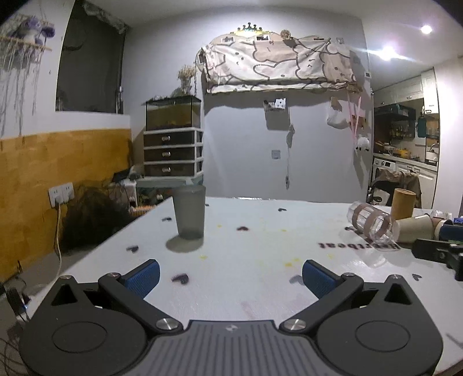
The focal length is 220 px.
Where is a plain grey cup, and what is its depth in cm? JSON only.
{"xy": [188, 197], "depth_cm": 43.7}
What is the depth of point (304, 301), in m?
0.282
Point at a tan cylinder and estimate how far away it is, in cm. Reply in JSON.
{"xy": [404, 199], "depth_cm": 43.2}
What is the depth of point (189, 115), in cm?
113.2
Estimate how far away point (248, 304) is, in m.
0.284
